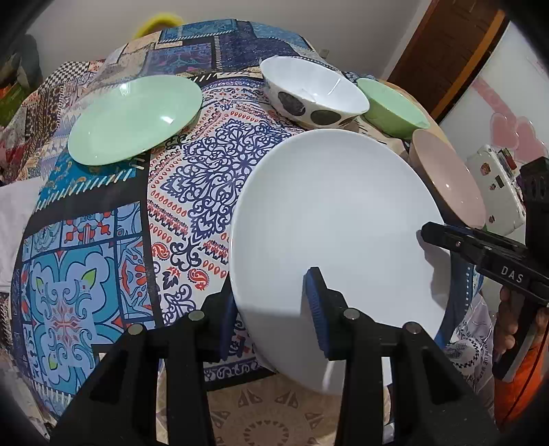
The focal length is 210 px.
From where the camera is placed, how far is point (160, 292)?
127mm

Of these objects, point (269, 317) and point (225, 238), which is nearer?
point (269, 317)

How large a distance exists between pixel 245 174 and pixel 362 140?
0.337 feet

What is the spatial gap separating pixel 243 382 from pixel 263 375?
1.4cm

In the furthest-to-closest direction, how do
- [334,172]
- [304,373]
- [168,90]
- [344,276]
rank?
[168,90], [334,172], [344,276], [304,373]

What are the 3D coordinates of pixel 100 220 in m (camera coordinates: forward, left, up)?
(0.138, 0.154, 0.001)

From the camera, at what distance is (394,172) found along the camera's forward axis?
16.6 centimetres

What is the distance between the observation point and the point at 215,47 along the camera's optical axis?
434 mm

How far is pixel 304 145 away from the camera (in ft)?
0.46

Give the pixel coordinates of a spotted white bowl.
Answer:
(316, 93)

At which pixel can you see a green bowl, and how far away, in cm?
(395, 106), 30.8 cm

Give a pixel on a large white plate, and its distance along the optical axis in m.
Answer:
(335,232), 0.143 m

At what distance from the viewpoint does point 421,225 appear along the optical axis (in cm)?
16.3

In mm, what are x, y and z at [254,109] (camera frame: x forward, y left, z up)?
(215, 24, 127)

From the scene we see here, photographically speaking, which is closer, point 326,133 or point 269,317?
point 269,317

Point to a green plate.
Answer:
(133, 118)

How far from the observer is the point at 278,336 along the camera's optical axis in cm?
9.5

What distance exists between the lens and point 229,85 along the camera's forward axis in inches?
9.08

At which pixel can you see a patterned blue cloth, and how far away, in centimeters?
(191,178), 17.0 centimeters

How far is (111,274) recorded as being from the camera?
0.404ft

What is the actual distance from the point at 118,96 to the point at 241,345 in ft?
1.13

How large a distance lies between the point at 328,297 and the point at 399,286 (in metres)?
0.09
